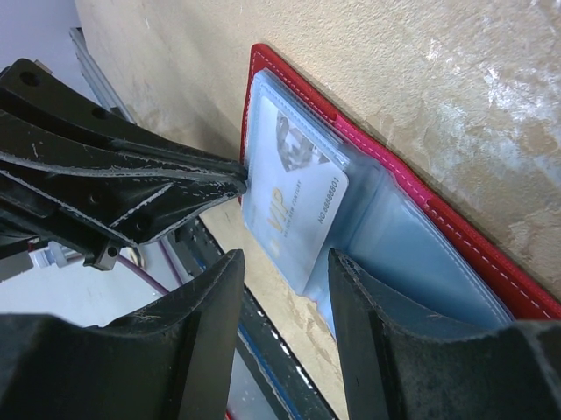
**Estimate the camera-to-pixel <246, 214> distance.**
I'd estimate 0.194 m.

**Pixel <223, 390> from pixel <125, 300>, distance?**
Estimated: 2.749 m.

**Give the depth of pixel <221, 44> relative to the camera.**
Somewhere near 0.177 m.

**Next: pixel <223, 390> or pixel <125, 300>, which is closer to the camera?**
I'd say pixel <223, 390>.

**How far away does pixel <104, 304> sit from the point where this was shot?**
About 2.480 m.

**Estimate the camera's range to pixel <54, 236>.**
I'd say 0.182 m.

